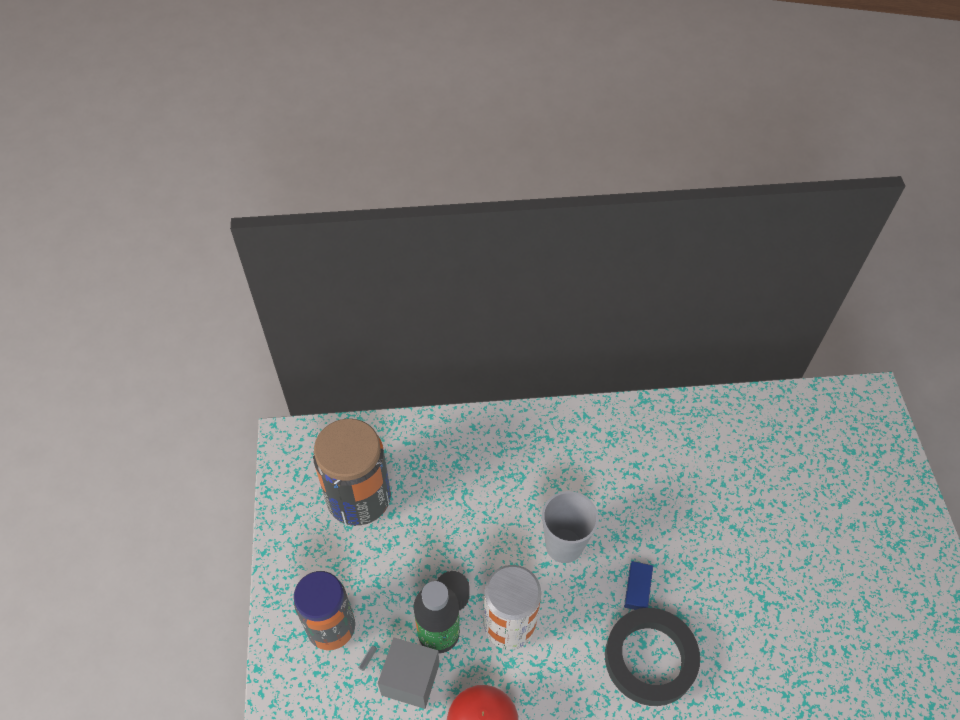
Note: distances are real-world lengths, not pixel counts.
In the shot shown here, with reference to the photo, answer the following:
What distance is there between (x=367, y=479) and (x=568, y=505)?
26.1cm

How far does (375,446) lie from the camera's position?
1155 mm

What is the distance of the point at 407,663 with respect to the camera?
109.7 centimetres

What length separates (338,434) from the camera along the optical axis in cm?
116.4

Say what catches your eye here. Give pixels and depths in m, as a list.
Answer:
- cup (568, 525): 1.240 m
- cube (409, 673): 1.091 m

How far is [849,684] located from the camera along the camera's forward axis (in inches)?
44.93

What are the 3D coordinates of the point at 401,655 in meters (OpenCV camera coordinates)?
(-0.093, 0.349, 1.102)

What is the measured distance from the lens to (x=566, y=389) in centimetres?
172.6

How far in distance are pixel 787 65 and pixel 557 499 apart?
6.649 feet

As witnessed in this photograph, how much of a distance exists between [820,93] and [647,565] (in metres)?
1.94

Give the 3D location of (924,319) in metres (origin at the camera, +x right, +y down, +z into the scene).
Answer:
(1.057, -0.096, 2.220)

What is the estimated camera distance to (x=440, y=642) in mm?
1123

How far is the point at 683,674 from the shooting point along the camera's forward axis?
3.685 ft

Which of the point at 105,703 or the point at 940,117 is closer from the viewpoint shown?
the point at 105,703

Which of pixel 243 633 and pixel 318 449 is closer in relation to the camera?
pixel 318 449

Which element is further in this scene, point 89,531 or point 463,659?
point 89,531

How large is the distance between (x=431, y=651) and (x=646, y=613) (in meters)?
0.27

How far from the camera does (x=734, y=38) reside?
2798 millimetres
